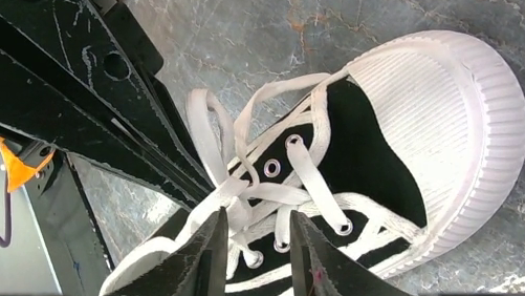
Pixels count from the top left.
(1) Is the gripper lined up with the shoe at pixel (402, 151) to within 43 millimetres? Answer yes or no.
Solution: no
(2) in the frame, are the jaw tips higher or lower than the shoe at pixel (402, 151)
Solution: lower
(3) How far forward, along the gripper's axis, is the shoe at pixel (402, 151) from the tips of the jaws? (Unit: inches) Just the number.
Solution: 1.3
